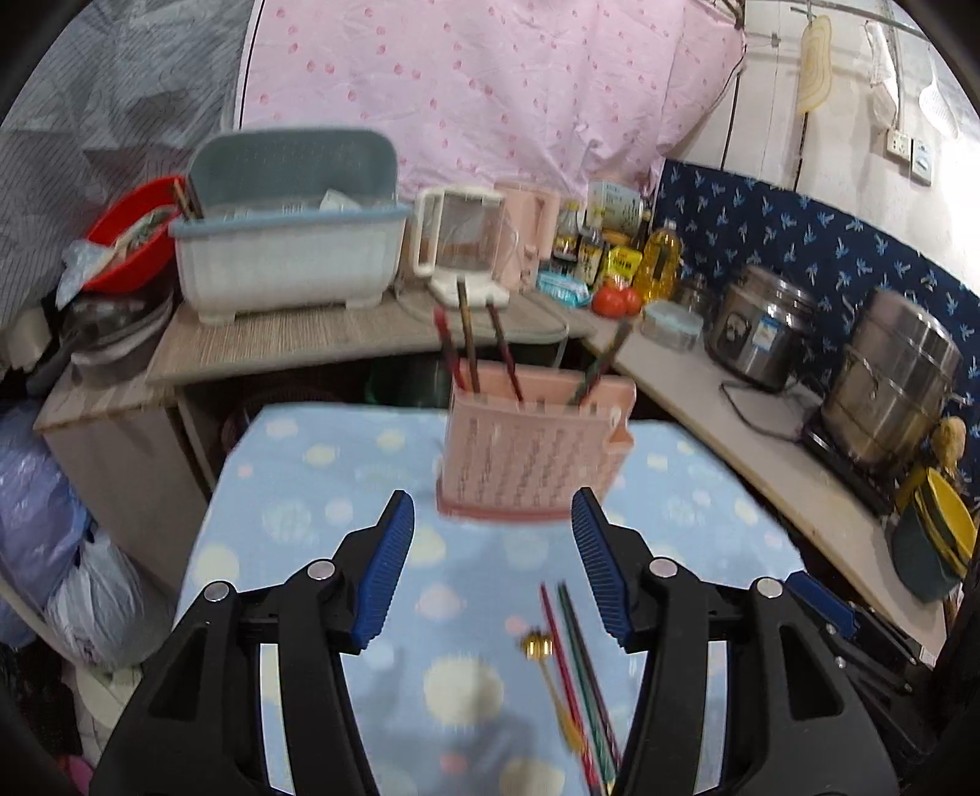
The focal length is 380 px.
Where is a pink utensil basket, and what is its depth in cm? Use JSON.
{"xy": [515, 460], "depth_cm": 33.3}
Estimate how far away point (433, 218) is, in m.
0.632
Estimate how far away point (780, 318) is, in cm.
62.7
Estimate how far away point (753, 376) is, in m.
0.713
